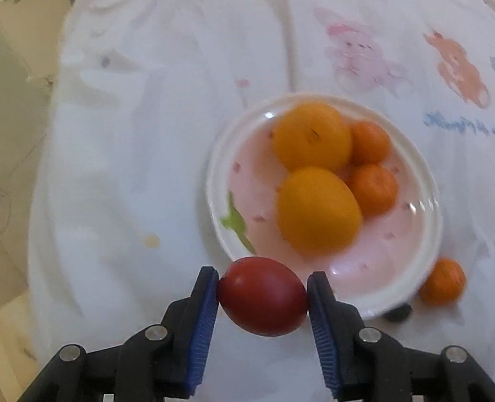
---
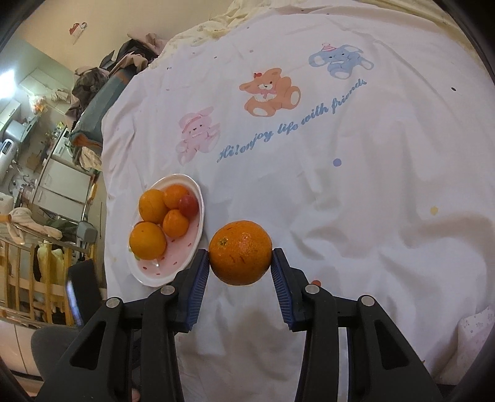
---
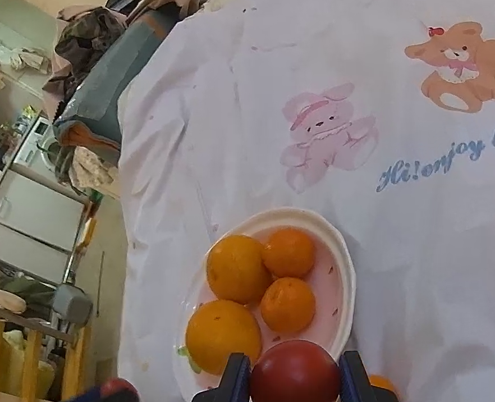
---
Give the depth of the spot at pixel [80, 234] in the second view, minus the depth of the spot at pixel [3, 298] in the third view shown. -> 32.3 cm.
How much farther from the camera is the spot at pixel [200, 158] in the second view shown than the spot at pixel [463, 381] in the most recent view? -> 16.9 cm.
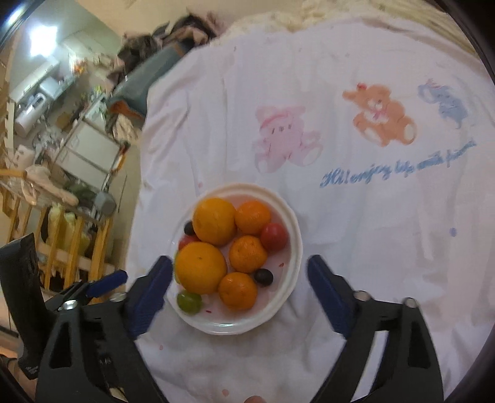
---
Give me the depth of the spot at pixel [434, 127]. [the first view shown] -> 27.0 cm.
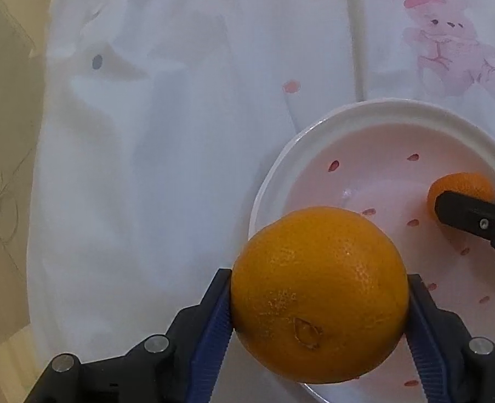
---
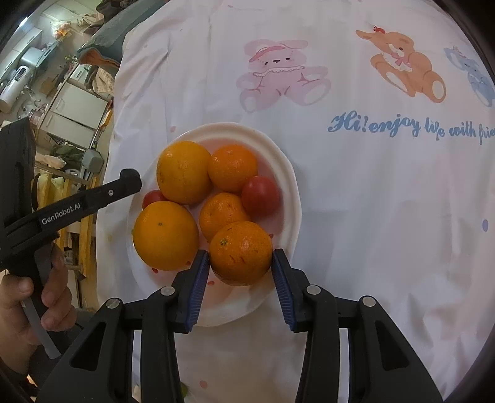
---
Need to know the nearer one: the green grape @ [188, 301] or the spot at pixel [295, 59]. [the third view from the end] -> The green grape @ [188, 301].
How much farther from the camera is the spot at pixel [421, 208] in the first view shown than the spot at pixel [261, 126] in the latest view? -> 5.6 cm.
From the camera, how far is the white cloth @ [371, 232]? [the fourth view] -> 16.4 cm.
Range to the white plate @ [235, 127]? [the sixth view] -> 17.3 cm.
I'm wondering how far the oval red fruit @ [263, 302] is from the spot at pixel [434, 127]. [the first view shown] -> 28.2 cm.
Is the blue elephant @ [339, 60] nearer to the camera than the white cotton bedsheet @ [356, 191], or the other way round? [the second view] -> The white cotton bedsheet.
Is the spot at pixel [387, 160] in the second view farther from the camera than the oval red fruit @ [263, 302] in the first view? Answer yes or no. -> Yes.
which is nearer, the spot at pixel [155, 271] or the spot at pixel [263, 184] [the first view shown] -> The spot at pixel [155, 271].
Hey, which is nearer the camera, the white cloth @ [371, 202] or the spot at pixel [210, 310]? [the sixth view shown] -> The white cloth @ [371, 202].
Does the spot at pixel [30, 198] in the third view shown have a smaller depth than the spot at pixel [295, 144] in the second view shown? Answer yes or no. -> No.
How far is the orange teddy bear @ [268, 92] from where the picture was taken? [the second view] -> 29.6 cm.
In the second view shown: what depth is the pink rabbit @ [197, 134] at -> 35.4 cm.
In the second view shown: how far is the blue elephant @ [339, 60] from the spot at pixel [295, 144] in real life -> 21.2 cm.
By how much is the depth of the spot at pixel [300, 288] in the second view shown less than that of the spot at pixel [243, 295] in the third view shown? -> 20.5 cm.
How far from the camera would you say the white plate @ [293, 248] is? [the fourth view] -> 19.3 cm.
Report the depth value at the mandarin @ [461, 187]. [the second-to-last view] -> 16.4 cm.
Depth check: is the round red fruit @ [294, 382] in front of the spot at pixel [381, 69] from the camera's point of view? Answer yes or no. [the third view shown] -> Yes.
